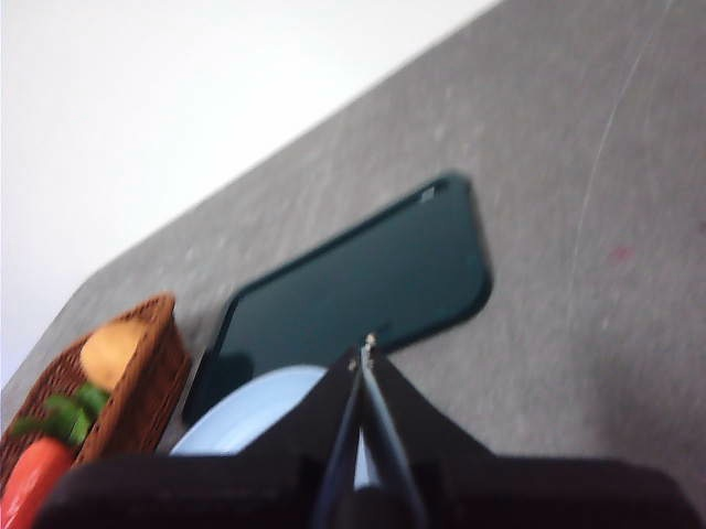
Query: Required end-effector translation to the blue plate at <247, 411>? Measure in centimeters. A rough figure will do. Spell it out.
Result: Seven centimetres left; thirteen centimetres down; sixteen centimetres forward
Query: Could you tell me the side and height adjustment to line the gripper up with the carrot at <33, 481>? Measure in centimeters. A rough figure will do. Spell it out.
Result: Twenty-six centimetres left; twenty-three centimetres down
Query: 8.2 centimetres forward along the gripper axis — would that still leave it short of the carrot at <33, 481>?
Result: Yes
